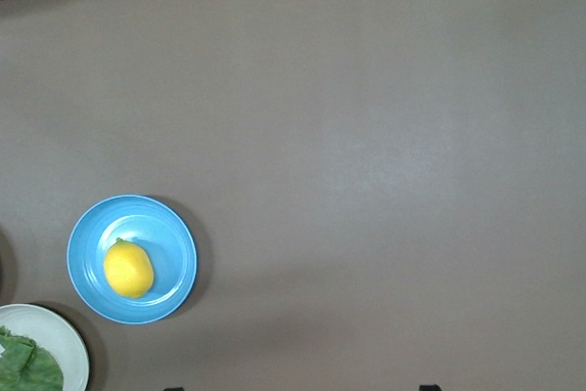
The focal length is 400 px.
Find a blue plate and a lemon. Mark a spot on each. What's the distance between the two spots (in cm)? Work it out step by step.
Blue plate: at (137, 219), depth ≈ 60.8 cm
Lemon: at (128, 266), depth ≈ 56.2 cm
Offset in the image plane ≈ 7.1 cm
Depth offset = 60.8 - 56.2 = 4.6 cm
Straight-line distance = √(offset in the image plane² + depth offset²) = √(7.1² + 4.6²) = 8.5 cm
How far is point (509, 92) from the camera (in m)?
0.600
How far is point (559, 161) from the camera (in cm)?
60.8
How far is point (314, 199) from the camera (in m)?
0.614
